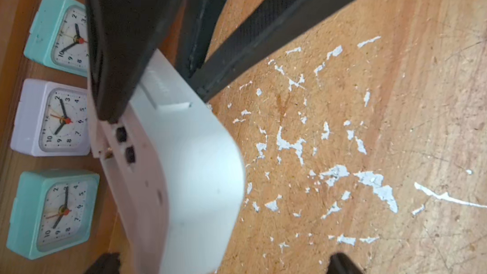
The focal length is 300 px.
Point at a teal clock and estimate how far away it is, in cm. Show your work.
Location: (55, 197)
Endpoints: (12, 207), (91, 220)
Span in pixels = sqrt((91 - 12)**2 + (220 - 207)**2) = 80 px
True span ~ 6.6 cm
Distance = focal length * true span / span in pixels = 300 * 6.6 / 80 = 24.8 cm
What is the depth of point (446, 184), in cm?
23.1
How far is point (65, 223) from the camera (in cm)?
26.4
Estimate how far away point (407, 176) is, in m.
0.239
